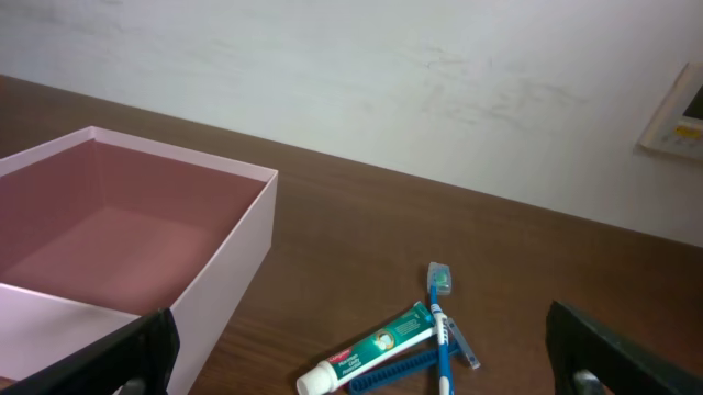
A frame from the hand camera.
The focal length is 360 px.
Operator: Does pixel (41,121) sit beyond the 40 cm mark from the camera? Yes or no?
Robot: Yes.
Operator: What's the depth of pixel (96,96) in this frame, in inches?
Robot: 26.5 in.
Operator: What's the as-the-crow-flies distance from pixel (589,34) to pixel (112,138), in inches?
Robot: 24.1 in.
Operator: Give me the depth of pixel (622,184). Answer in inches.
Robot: 22.9 in.
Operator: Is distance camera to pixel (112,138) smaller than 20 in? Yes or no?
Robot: Yes.
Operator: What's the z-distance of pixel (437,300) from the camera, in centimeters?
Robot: 36.6 cm.
